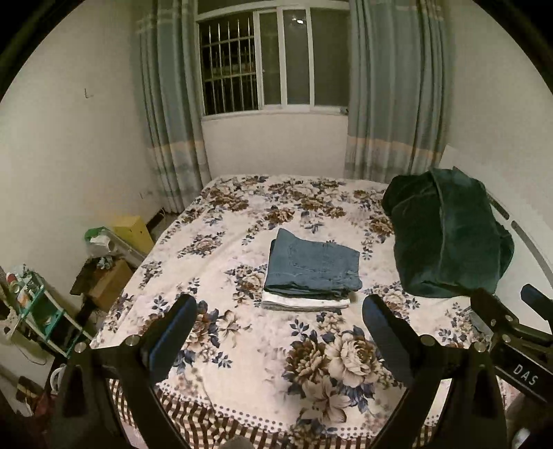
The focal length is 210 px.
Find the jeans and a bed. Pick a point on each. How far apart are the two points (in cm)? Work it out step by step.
Jeans: at (313, 266), depth ≈ 69.3 cm
Bed: at (249, 373), depth ≈ 55.4 cm
Gap across the image ≈ 38.1 cm
Depth gap = 69.3 - 55.4 = 13.9 cm
Straight-line distance = √(gap across the image² + depth gap²) = √(38.1² + 13.9²) = 40.6 cm
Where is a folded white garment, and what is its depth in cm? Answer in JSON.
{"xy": [306, 302], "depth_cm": 66.4}
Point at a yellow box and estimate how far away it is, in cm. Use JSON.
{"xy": [133, 231], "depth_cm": 147.8}
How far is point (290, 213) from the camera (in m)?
1.19
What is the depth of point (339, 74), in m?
1.34
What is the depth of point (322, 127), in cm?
153.5
